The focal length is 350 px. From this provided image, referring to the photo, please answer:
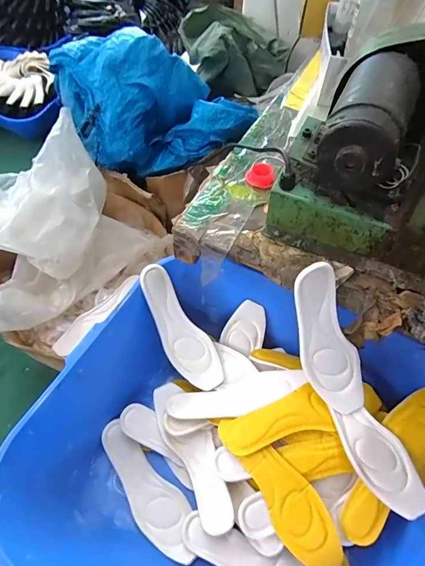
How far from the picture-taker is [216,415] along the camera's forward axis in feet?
1.90

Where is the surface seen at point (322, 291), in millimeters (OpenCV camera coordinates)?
(144, 11, 453)

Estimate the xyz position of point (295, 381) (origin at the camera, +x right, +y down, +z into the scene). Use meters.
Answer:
(0.139, 0.163, 0.575)

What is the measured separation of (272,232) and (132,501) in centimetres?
48.3

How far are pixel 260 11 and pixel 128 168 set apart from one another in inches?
32.38

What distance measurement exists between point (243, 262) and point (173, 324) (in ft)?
0.68

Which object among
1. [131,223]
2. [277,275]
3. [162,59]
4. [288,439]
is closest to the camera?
[277,275]

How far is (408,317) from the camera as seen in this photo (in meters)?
0.43

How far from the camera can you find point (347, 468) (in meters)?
0.50

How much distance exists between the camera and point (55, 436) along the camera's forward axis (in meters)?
0.54

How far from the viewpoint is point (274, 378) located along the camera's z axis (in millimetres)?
592

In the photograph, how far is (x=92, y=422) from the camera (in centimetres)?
59.4

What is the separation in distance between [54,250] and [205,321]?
1.158 ft

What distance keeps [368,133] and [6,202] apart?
0.79 meters

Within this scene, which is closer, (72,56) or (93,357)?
(93,357)

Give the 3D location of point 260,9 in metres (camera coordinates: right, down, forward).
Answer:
(0.168, -0.945, 1.215)

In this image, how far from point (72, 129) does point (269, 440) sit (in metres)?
0.77

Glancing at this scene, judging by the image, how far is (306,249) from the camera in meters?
0.50

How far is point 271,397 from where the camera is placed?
1.882ft

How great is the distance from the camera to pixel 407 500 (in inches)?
17.65

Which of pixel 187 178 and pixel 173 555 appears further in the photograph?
pixel 187 178

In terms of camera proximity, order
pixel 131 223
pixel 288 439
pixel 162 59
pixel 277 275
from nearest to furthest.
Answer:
pixel 277 275
pixel 288 439
pixel 162 59
pixel 131 223
